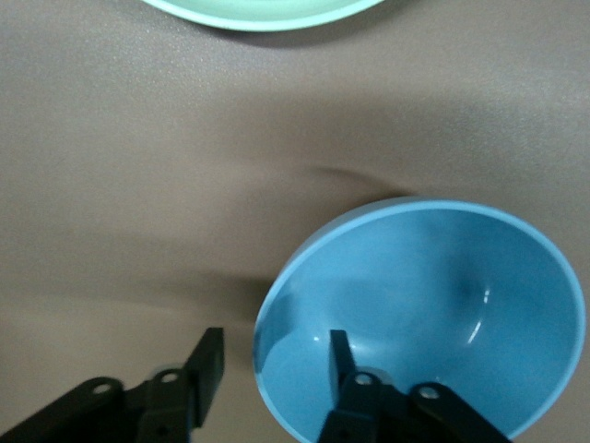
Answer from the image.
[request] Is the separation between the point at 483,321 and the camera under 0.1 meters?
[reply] No
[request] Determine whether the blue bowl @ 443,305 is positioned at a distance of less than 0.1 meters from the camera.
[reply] No
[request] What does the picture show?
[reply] A black two-fingered gripper reaches over a blue bowl on a plain greyish-beige surface, with part of a pale green rounded object at the top edge.
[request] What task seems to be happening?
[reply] Probably grasping a bowl
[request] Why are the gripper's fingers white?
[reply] They aren't; they're black.
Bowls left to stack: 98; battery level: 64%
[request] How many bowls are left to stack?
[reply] There are 98 bowls left to stack.
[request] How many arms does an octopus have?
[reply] An octopus has eight arms.
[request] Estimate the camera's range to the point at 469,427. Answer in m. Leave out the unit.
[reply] 0.092
